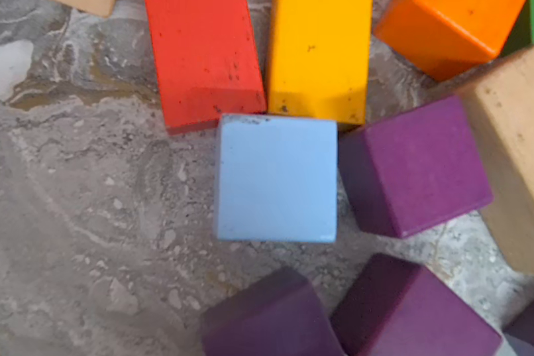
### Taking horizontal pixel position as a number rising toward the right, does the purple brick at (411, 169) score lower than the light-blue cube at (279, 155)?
no

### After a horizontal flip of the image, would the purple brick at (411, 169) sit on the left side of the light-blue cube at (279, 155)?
yes

